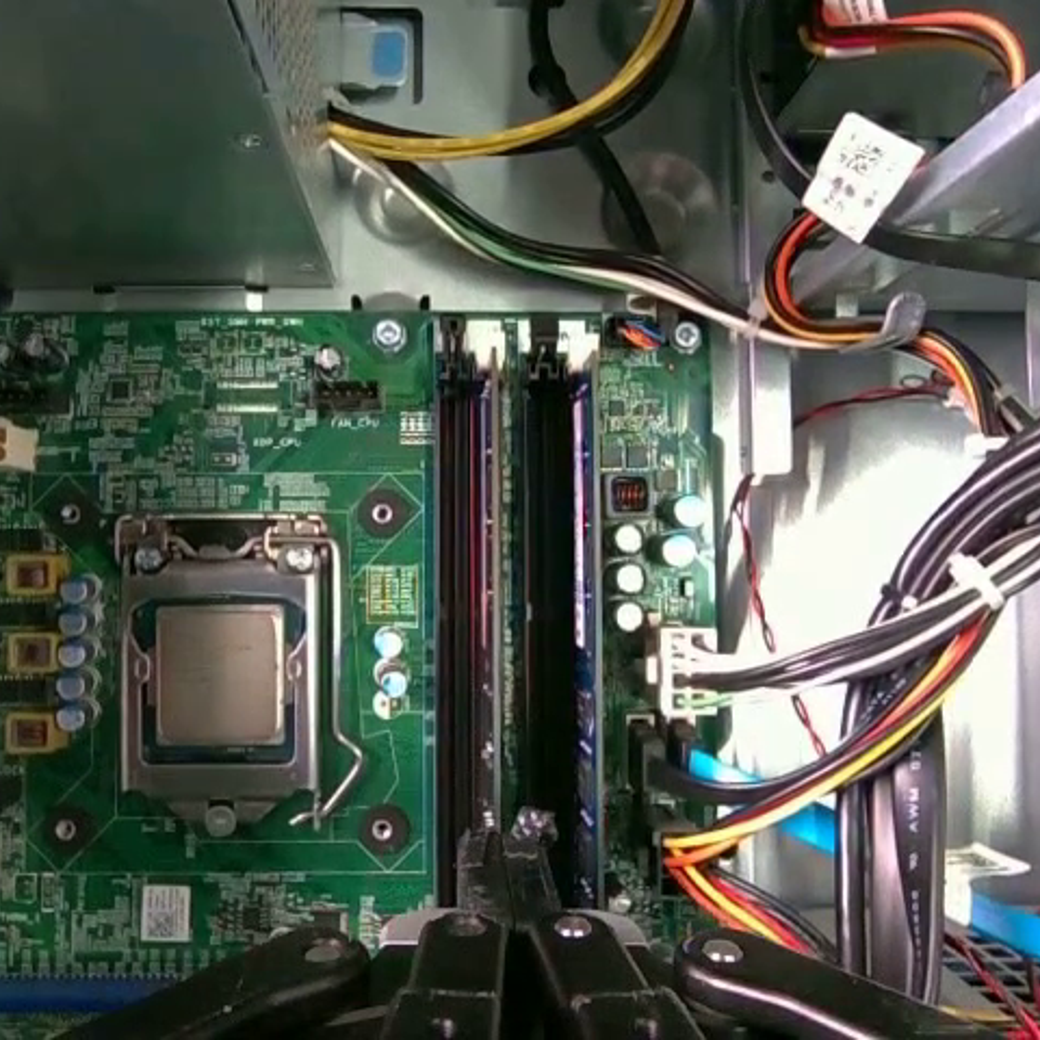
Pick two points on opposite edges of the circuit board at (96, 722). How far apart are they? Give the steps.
Physical span ≈ 15.8 cm
Endpoints: (96, 315), (96, 976)
Span in pixels = 976 - 315 = 661 px
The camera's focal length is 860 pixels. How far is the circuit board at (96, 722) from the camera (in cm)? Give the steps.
Depth = focal length · physical span / span in pixels = 860 · 15.8 / 661 = 20.6 cm
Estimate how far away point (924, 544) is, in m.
0.16
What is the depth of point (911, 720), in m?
0.15
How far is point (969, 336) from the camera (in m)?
0.22
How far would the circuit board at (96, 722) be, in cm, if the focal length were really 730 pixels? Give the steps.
Depth = focal length · physical span / span in pixels = 730 · 15.8 / 661 = 17.4 cm
